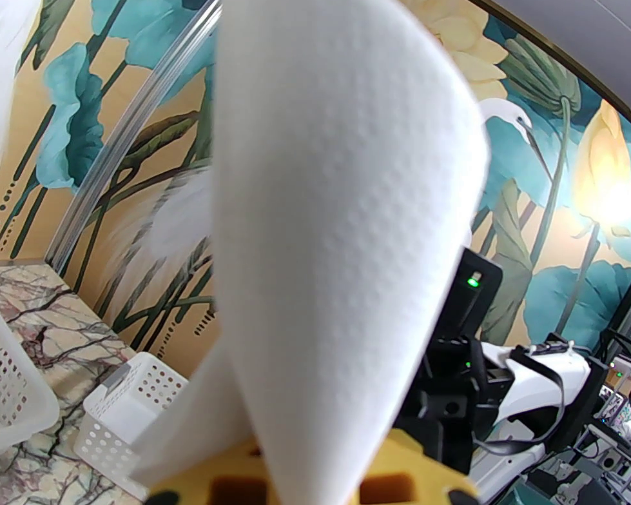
### Checking: how far is point (145, 231) from my camera right now (metres)? Format: JSON
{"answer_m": 0.79}

### Does the camera see point (603, 491) at a greater distance than point (338, 69)? Format: JSON
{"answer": true}

### How far is point (605, 21) from me, looking through this camera (metres)? Format: JSON
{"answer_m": 1.52}

### Tell me which of point (593, 493) and point (479, 99) sits nearer to the lens. Format: JSON
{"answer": "point (479, 99)"}

### So how far away from us is point (541, 28) in this picture (metres)? Format: JSON
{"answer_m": 1.97}

### Checking: how far is point (603, 491) from point (479, 99) (metres)? Format: JSON
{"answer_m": 3.46}

### How far is point (338, 69) located from point (593, 493) (metres)? Format: JSON
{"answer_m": 3.93}

